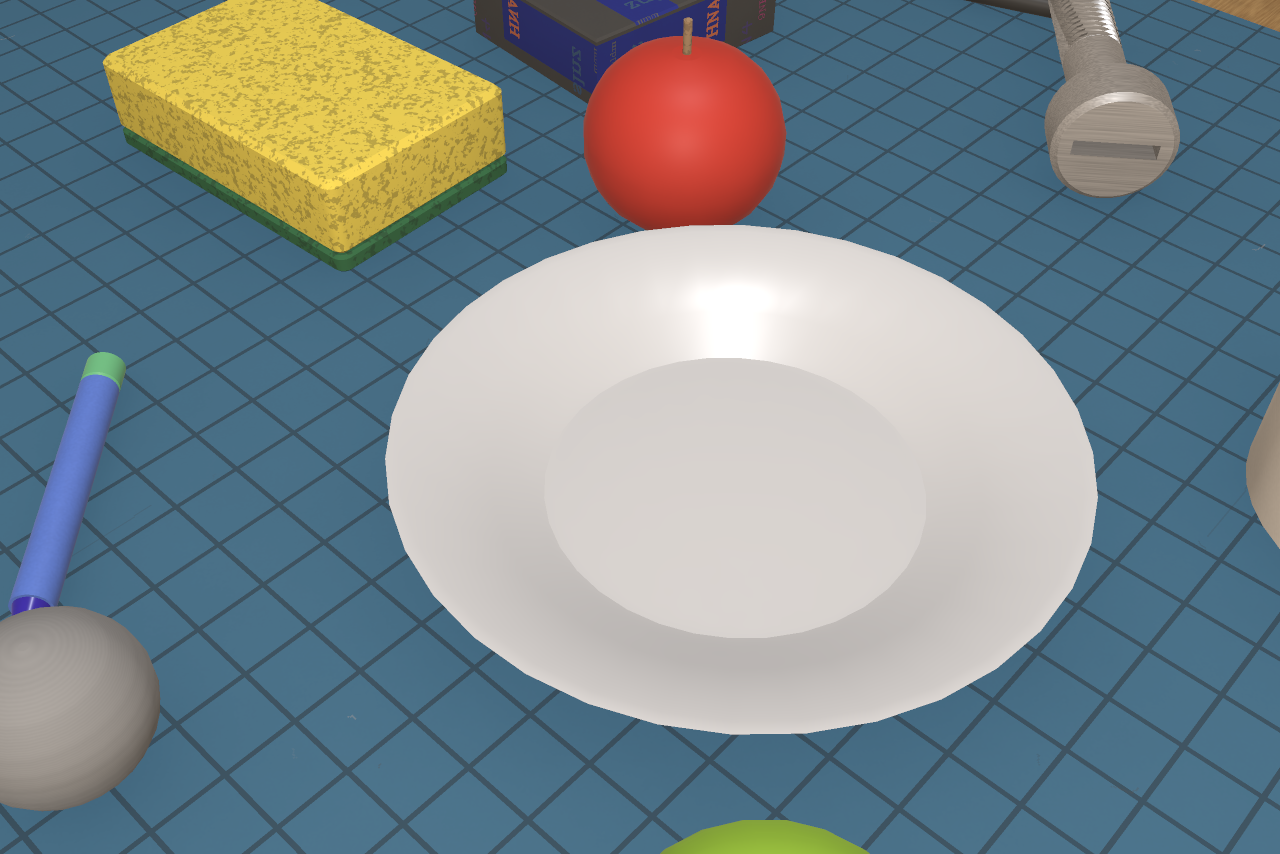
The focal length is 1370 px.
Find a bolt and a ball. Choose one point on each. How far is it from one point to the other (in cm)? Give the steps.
Bolt: at (1105, 108), depth: about 40.9 cm
Ball: at (71, 707), depth: about 25.6 cm
Gap across the image: about 28.6 cm
Depth gap = 40.9 - 25.6 = 15.3 cm
Total distance = sqrt(gap across the image^2 + depth gap^2) = sqrt(28.6^2 + 15.3^2) = 32.4 cm
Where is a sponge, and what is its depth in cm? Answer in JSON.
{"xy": [310, 122], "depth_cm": 40.4}
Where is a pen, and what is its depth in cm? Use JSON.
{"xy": [68, 486], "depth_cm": 32.9}
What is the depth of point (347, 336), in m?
0.384
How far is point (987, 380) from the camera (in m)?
0.349
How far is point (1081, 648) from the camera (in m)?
0.309
